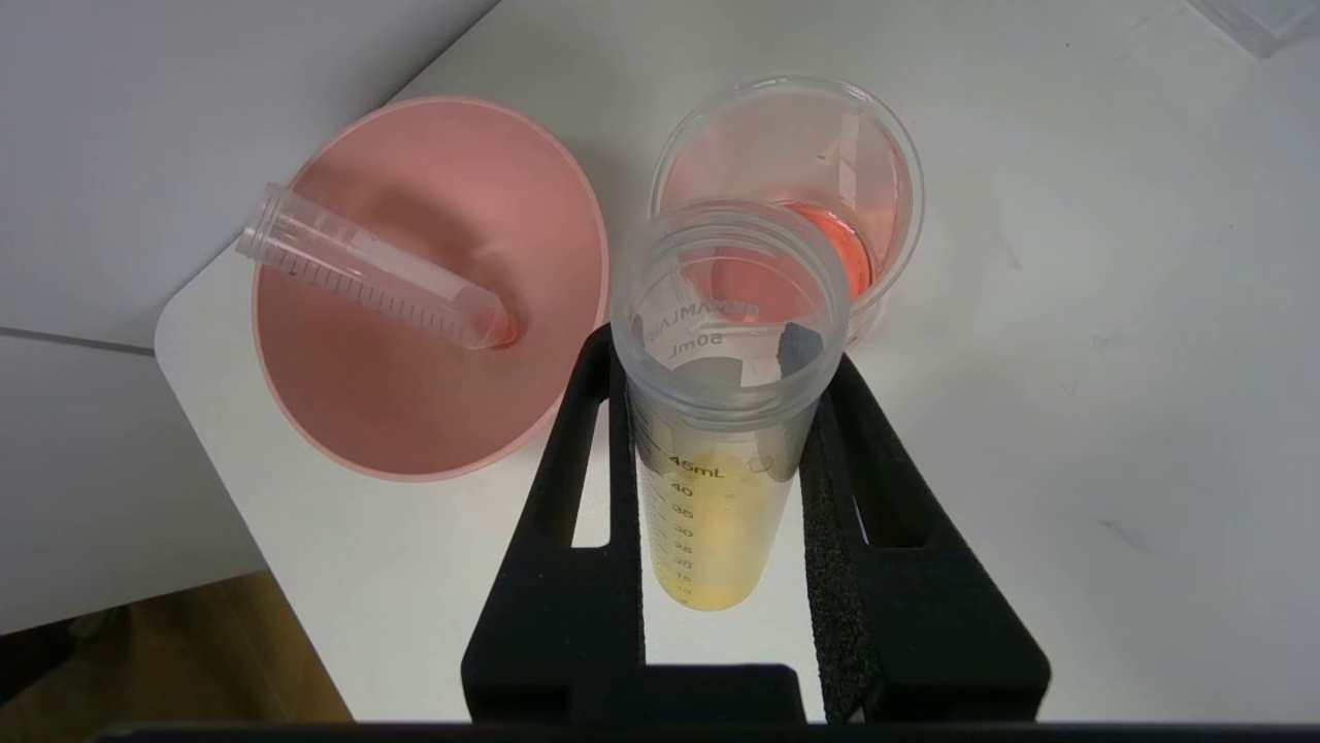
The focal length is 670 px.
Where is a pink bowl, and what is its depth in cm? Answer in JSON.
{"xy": [447, 173], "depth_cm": 29.7}
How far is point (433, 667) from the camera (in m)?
0.316
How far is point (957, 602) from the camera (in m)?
0.070
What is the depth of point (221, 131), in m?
0.306
